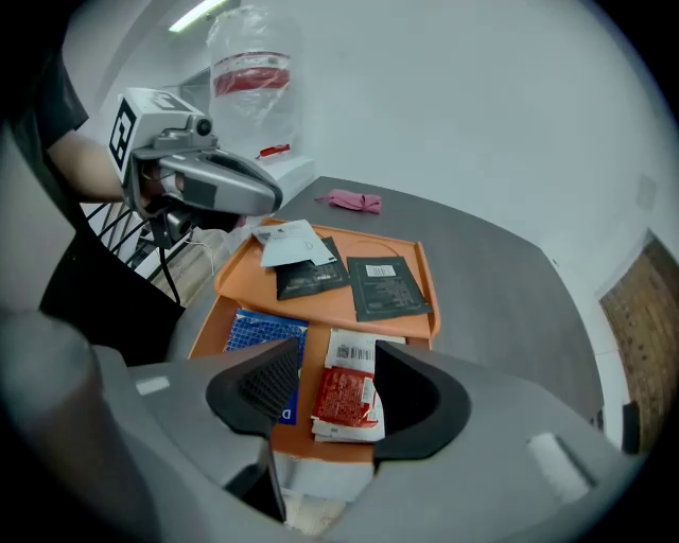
(1) whats closer to the camera the blue packet at column 248, row 332 or the pink cloth at column 353, row 199
Solution: blue packet
(2) What is the depth value of the white packet at column 289, row 244? (Unit: cm)
Solution: 17.2
(3) The orange tray at column 240, row 286 is less than 36 cm from camera, true?
Solution: yes
